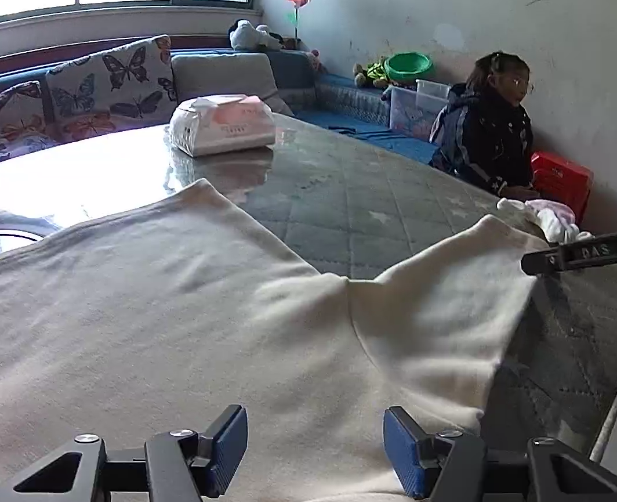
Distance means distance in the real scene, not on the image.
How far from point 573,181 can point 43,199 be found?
184.3 cm

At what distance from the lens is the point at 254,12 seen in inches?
116.17

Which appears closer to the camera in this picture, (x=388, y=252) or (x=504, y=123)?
(x=388, y=252)

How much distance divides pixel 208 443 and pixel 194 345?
122mm

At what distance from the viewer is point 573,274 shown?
0.359 metres

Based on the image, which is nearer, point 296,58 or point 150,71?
point 150,71

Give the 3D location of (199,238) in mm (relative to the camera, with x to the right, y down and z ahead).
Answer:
(-81, -11, 317)

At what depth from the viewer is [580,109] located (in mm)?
1692

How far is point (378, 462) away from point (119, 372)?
0.132 m

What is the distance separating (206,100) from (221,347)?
0.392 m

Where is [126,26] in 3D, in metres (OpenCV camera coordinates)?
(-1.137, -1.458, 2.290)

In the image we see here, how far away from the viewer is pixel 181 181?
0.435m

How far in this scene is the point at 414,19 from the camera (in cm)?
216.5

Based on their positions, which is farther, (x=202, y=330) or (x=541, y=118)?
(x=541, y=118)

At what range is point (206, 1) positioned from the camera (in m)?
2.710

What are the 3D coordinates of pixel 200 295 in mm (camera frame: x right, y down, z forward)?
(-66, 26, 257)

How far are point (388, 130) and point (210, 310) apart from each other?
6.775ft

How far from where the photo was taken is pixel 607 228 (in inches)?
68.59

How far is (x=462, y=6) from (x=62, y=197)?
228.0cm

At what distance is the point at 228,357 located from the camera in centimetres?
21.3

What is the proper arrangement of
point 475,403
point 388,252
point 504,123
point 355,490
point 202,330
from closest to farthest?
point 355,490, point 475,403, point 202,330, point 388,252, point 504,123

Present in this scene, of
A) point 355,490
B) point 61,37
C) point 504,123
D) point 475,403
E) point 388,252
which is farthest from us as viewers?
point 61,37

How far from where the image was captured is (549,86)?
1.773m
